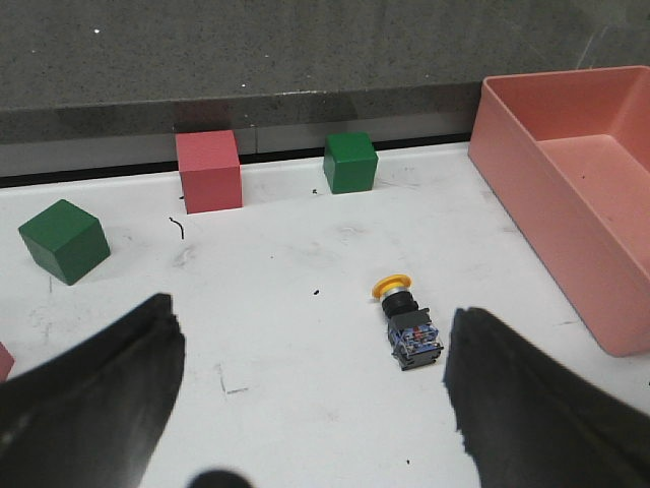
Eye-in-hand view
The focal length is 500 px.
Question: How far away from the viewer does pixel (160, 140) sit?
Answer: 543mm

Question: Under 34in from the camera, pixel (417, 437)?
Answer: yes

